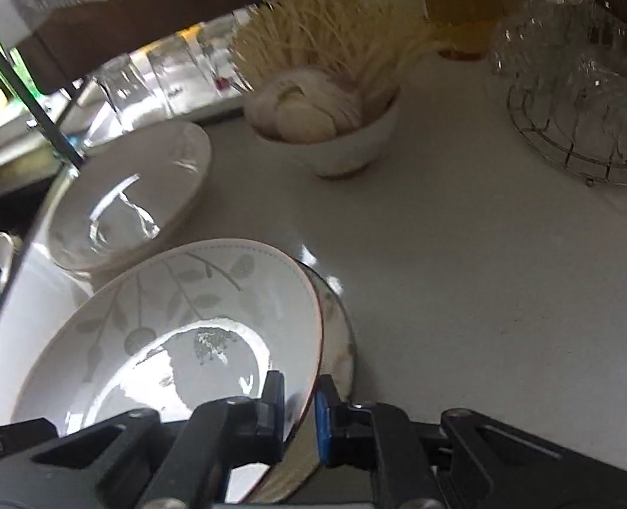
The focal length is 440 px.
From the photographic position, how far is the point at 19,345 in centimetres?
34.3

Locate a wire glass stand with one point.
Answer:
[592,180]

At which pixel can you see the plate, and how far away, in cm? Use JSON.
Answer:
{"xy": [192, 338], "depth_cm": 21.3}

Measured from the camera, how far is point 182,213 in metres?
0.333

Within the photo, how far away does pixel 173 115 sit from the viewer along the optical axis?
18.82 inches

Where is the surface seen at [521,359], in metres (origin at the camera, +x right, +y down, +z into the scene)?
(0.121, 0.059, 0.228)

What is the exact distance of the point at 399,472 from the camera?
6.6 cm

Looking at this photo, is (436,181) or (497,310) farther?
(436,181)

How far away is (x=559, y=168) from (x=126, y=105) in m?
0.496

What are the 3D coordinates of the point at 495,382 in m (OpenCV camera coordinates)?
(0.104, 0.071, 0.225)

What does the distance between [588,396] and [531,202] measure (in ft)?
0.481

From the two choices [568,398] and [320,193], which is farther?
[320,193]

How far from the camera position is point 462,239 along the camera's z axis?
28.8 centimetres

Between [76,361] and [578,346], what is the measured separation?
0.286 meters

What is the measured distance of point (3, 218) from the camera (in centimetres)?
59.1

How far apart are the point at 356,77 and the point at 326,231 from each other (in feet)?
0.376

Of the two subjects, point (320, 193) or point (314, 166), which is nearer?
point (314, 166)

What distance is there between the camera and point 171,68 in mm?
466

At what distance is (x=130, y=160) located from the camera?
0.431 m
